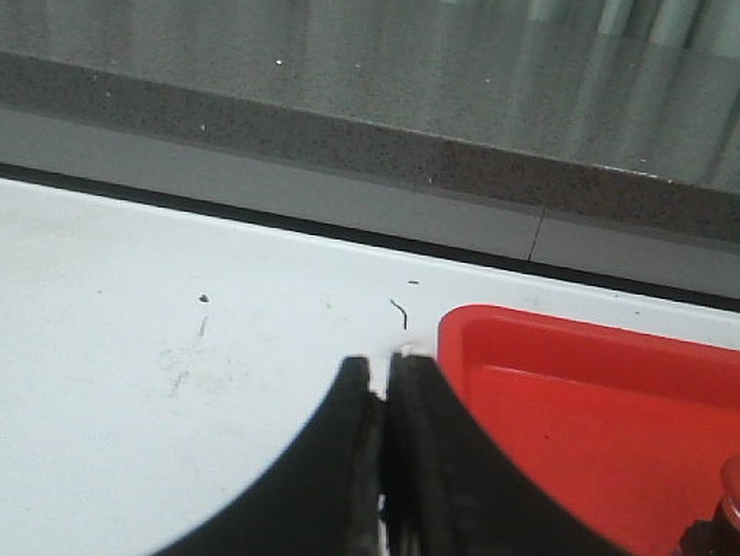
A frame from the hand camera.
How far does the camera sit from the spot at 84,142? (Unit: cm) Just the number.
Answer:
53.3
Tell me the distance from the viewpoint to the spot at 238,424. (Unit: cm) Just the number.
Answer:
35.6
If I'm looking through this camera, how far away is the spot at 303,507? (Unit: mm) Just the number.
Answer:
75
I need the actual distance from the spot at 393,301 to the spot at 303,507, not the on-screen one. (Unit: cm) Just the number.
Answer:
40.7
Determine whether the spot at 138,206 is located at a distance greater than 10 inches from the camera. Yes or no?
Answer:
yes
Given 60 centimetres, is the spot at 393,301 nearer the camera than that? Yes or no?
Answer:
yes
